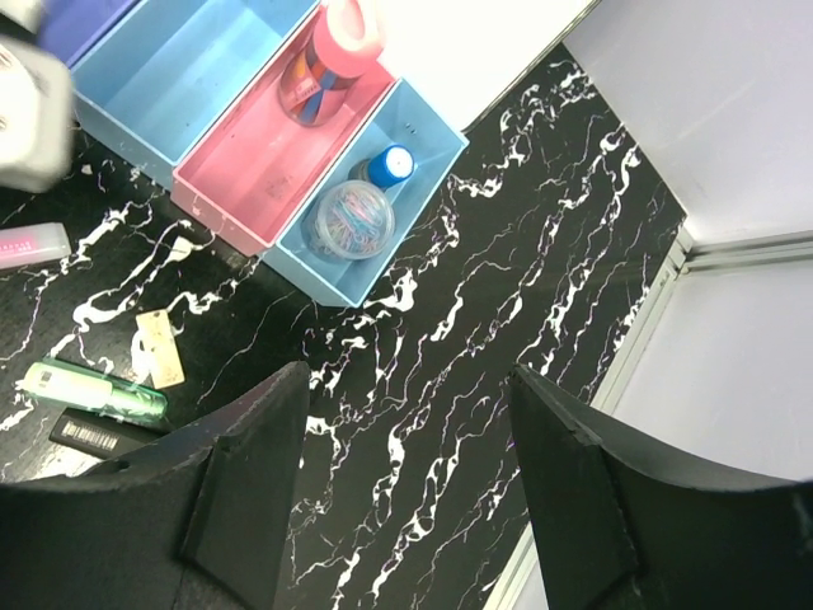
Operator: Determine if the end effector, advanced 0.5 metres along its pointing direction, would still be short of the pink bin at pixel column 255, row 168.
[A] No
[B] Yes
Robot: [A] No
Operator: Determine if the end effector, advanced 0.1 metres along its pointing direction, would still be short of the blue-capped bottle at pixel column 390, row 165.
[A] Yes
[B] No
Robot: [A] Yes
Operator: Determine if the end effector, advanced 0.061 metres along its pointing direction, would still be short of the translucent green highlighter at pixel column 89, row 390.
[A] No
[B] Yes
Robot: [B] Yes
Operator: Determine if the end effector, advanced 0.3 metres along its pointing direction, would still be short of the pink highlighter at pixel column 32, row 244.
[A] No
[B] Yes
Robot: [A] No
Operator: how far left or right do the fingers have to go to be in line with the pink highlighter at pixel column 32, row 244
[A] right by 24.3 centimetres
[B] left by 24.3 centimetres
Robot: [B] left by 24.3 centimetres
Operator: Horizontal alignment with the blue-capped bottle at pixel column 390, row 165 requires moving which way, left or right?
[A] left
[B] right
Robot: [A] left
